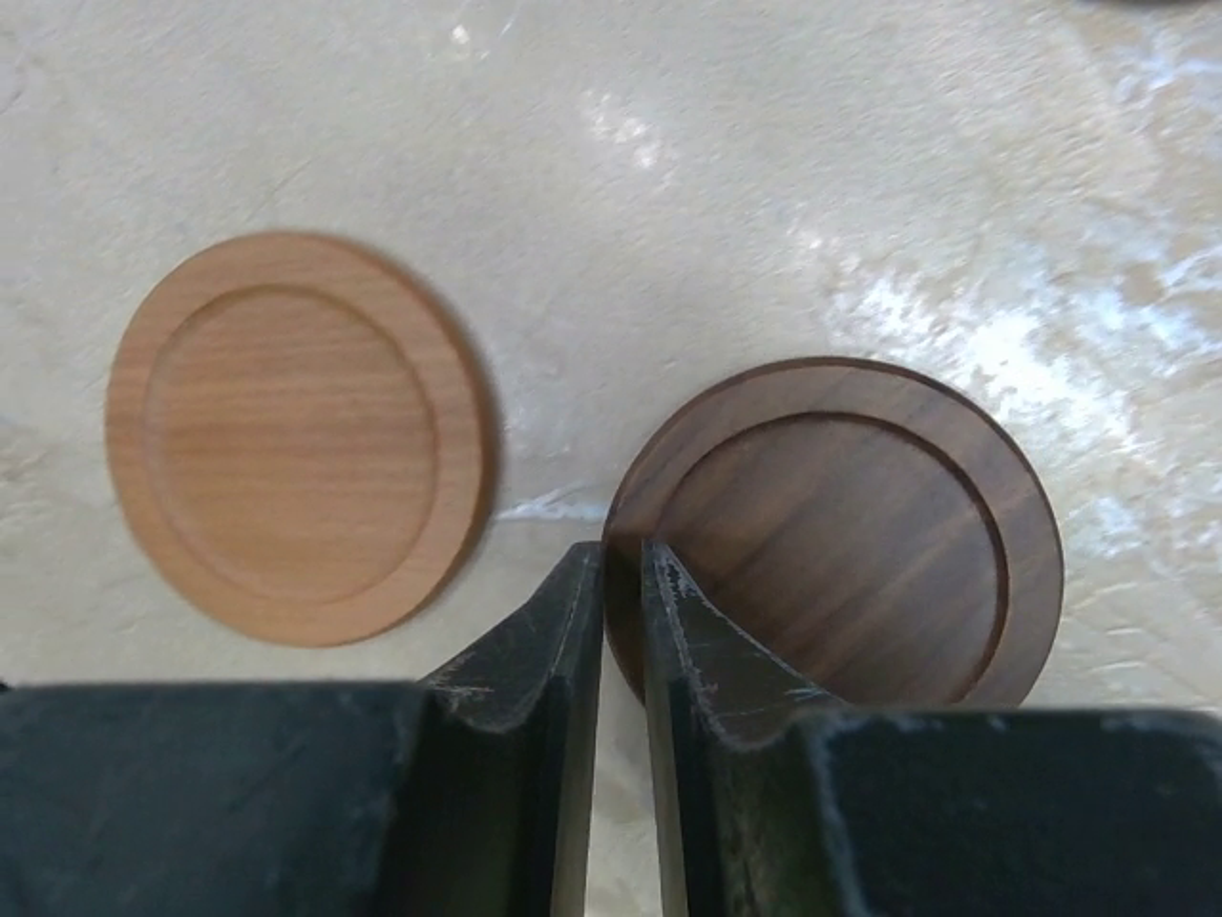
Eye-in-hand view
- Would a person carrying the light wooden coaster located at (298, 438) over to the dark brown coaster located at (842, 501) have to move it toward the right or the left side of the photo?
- Right.
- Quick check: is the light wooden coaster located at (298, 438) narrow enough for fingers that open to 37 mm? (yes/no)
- No.
